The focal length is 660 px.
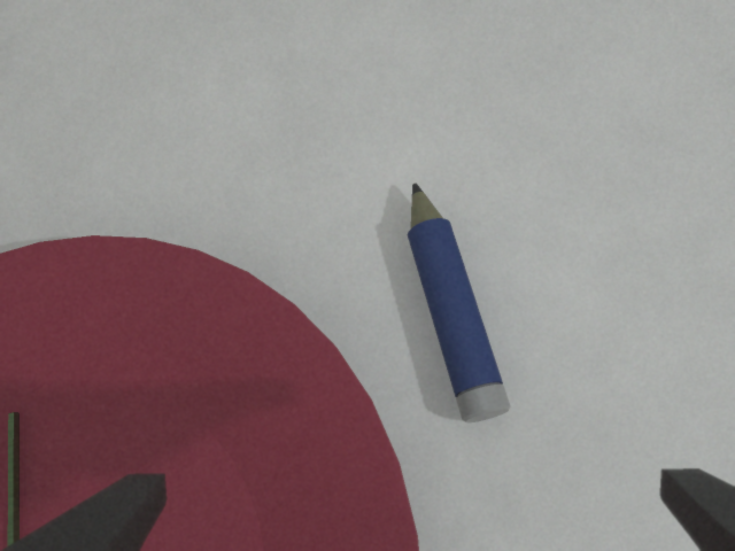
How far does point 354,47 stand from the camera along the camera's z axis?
11.71 inches

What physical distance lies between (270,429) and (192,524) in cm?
4.2

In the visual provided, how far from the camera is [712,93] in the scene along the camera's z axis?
0.264m

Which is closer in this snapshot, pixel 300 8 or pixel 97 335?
pixel 97 335

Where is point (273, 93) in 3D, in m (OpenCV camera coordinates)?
(-0.042, -0.081, 0.295)

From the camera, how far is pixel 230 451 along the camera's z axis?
0.774 ft

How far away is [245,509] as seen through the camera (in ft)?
0.749

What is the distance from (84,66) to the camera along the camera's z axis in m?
0.316

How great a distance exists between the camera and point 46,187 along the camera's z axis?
0.964ft

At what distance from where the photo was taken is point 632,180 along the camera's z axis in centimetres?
25.6

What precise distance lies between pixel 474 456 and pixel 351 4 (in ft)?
0.684

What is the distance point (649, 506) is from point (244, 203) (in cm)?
18.8

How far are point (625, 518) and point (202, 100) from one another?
0.783ft

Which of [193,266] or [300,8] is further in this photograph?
[300,8]

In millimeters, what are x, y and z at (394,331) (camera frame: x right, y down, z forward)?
(10, 21, 248)

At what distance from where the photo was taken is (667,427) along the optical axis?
222mm
